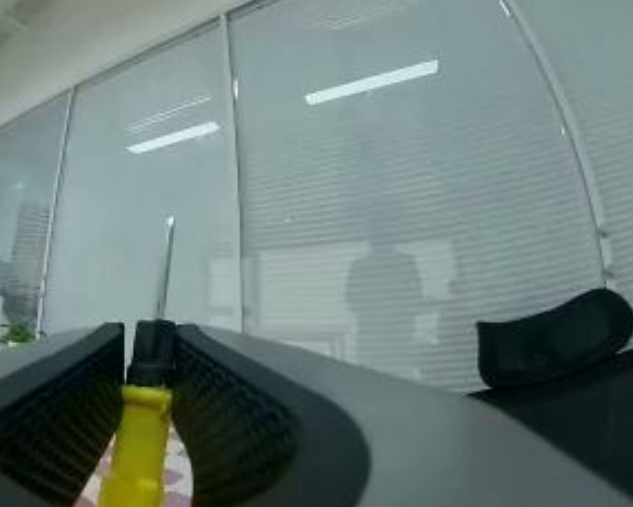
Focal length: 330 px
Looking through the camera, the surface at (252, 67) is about 116 centimetres away.
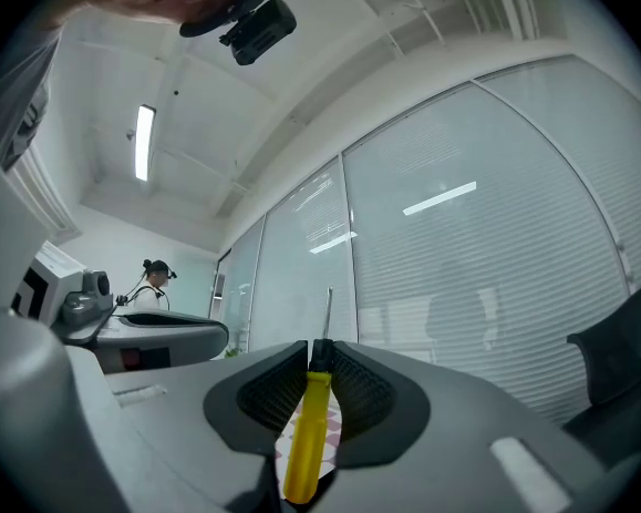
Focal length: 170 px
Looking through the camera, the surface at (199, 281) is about 271 centimetres away.
